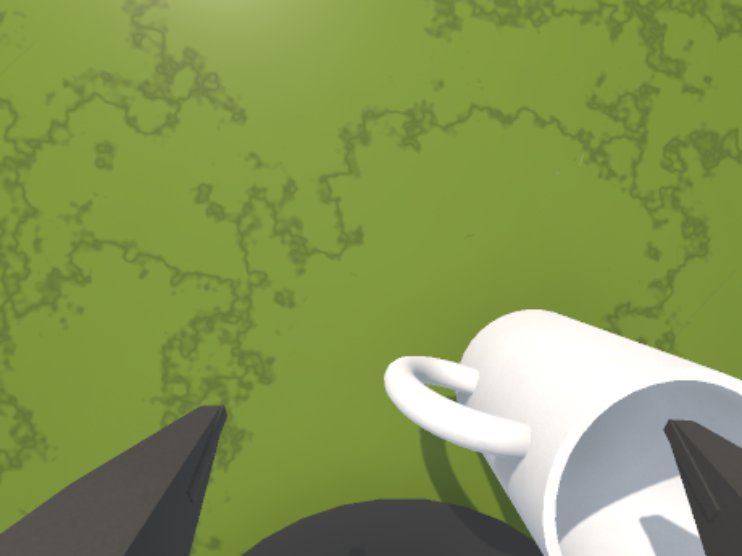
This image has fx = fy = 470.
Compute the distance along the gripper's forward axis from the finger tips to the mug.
About 3.9 centimetres.
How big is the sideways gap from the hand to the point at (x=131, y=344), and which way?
Left by 11.9 centimetres.
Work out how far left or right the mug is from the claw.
Right by 7.0 centimetres.
